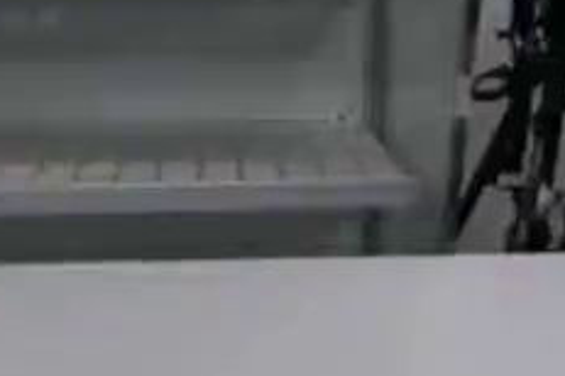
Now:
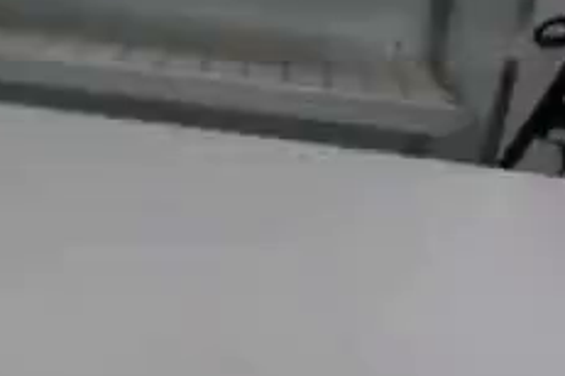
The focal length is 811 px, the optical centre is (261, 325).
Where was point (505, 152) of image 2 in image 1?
[461, 202]
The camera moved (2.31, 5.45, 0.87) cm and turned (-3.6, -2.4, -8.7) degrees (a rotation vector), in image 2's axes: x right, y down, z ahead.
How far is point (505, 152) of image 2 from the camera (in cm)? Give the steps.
Same point in image 1: (461, 202)
Lens distortion: small
Without the rotation = (461, 202) rotated by (3.6, 2.4, 8.7) degrees = (520, 183)
Parallax in y = 183 - 152 = 31 px
Pixels from centre = 183 - 325 = -142 px
Depth = (focal length * move down - pixels from centre * move ahead) / parallax = (811 * 5.45 - (-142) * 0.87) / 31 = (4419.95 - (-123.54)) / 31 = 4543.49 / 31 = 146.6 cm
